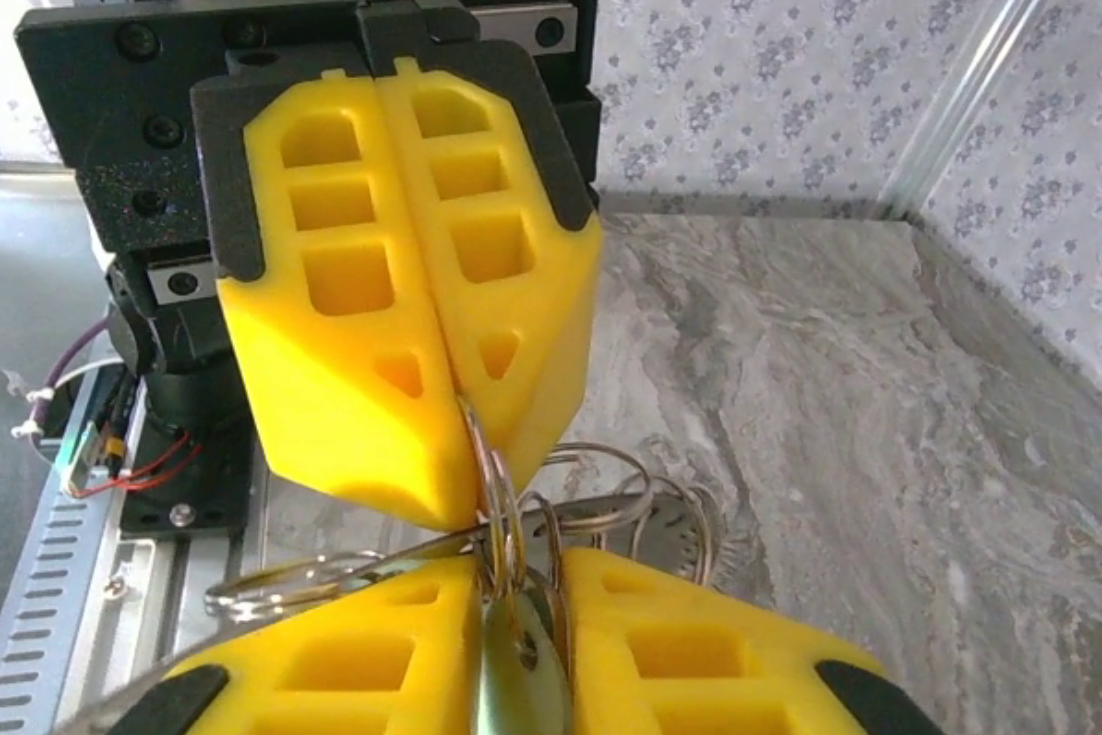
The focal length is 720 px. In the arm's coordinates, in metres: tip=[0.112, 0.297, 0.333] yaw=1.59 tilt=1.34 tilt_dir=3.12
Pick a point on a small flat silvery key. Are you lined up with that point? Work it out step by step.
Small flat silvery key: at (521, 691)
Spot straight below the gripper: (521, 587)
Gap right in the picture ≈ 0.002 m
Gap up in the picture ≈ -0.009 m
Picture right, in the arm's axes = (cos(yaw), sin(yaw)) = (cos(1.59), sin(1.59)) = (-0.019, 1.000)
Picture up, in the arm's axes = (-sin(yaw), cos(yaw)) = (-1.000, -0.019)
Move = gap right * picture right + gap up * picture up = 0.002 * (-0.019, 1.000) + (-0.009) * (-1.000, -0.019) = (0.009, 0.002) m
Target = tip + move = (0.112, 0.297) + (0.009, 0.002) = (0.121, 0.299) m
Distance to move = sqrt(0.009^2 + 0.002^2) = 0.009 m
Lined up (within 0.02 m)? 0.009 < 0.02, so yes
